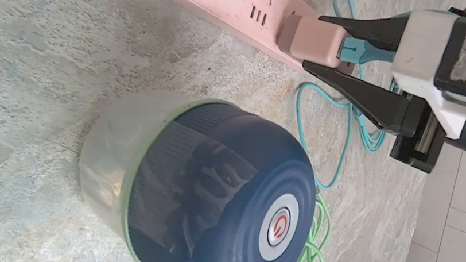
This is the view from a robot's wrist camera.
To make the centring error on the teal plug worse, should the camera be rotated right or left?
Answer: left
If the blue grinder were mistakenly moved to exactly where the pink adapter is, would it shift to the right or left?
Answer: right
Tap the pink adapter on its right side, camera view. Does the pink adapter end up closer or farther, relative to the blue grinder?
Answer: closer
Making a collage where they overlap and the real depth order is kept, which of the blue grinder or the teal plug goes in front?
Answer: the blue grinder
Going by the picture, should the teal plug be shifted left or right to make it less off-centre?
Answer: left
